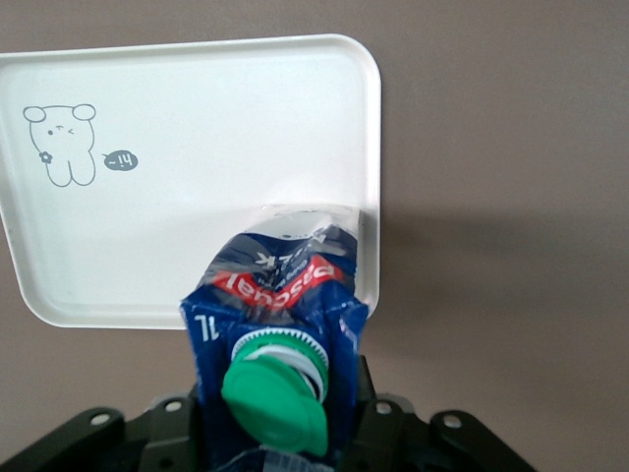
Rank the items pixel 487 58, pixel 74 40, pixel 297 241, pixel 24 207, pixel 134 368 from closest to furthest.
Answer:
pixel 297 241 → pixel 487 58 → pixel 74 40 → pixel 24 207 → pixel 134 368

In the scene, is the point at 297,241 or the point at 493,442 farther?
the point at 297,241

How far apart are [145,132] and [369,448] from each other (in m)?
0.282

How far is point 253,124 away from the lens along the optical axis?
28.4 cm

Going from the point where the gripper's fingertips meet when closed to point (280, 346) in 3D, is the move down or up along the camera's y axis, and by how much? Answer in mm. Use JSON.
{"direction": "up", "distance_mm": 27}

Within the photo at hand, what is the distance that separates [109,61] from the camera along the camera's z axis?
0.927ft

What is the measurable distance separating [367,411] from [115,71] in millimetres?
297

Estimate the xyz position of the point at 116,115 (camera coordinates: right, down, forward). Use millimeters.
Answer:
(-155, -94, 292)

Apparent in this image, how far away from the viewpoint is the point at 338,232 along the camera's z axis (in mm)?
187

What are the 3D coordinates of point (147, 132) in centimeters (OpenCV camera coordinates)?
(-13.1, -8.2, 29.3)

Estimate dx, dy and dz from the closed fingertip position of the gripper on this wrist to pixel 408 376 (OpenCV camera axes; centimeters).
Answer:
(8.9, 5.9, 16.2)

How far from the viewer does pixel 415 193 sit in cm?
28.7

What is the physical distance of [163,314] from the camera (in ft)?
1.093

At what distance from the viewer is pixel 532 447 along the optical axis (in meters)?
0.333

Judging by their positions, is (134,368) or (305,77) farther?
(134,368)

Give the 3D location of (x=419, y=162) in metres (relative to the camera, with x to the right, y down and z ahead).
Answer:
(0.076, -0.055, 0.281)

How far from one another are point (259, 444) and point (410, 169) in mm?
217

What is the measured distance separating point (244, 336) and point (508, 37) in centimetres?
26.4

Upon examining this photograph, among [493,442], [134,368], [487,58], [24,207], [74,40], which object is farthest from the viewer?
[134,368]

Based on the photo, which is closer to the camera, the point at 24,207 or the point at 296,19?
the point at 296,19

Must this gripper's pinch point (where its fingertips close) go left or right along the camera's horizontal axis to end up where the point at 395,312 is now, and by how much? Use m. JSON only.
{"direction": "right", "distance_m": 0.075}

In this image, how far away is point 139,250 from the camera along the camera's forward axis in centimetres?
32.0

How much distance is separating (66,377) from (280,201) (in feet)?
0.898

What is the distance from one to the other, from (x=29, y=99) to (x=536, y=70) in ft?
1.238

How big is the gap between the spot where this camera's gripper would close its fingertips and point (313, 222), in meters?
0.078

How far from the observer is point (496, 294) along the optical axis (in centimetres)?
30.1

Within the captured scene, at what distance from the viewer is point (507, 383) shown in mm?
320
